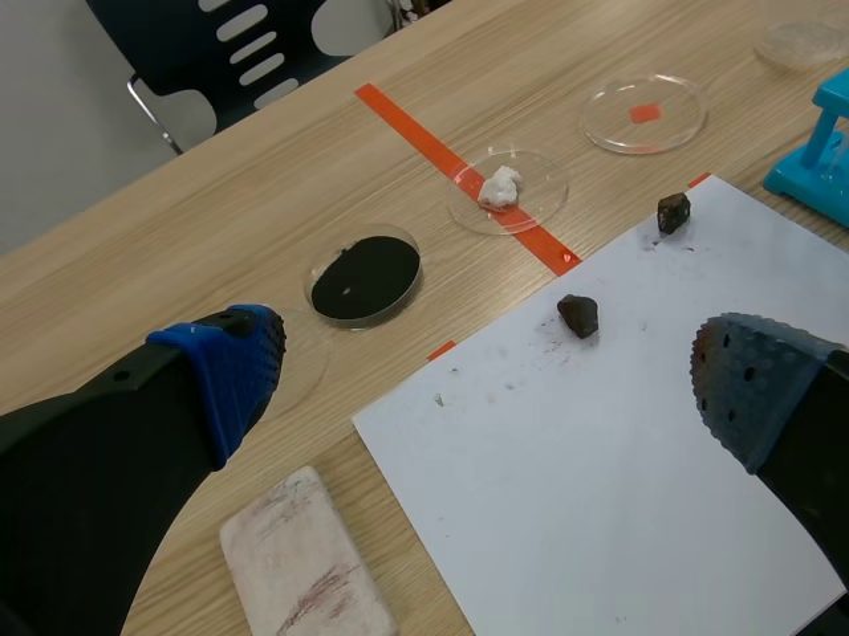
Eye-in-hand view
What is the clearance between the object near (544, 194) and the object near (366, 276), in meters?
0.034 m
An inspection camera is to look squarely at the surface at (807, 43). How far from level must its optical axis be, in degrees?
89°
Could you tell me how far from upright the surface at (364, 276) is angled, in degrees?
88°
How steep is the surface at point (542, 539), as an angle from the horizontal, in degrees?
1°
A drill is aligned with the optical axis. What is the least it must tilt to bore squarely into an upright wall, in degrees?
52°
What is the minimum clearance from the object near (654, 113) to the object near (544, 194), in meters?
0.036 m
